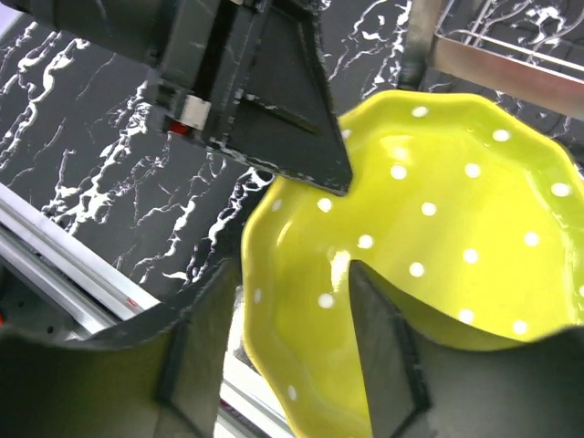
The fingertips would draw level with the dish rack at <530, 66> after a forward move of 5.1 in.
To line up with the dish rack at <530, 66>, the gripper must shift right.
